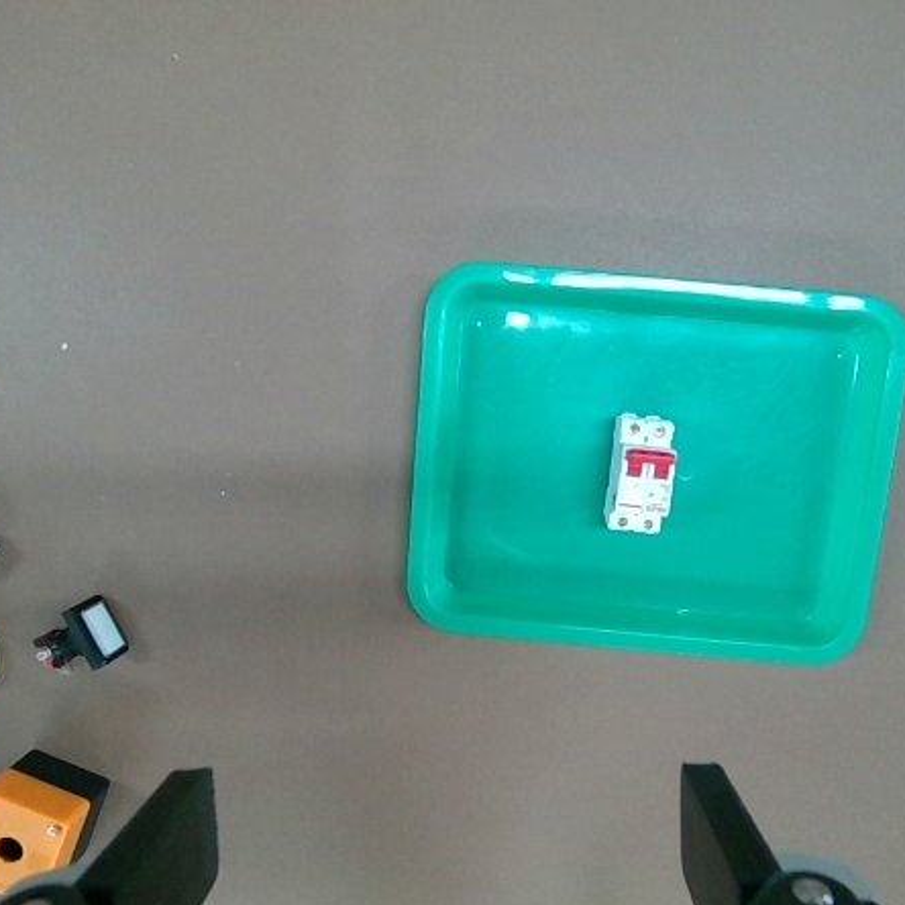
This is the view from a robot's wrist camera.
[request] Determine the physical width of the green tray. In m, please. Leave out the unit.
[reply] 0.333
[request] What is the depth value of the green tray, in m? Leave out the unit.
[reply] 0.563
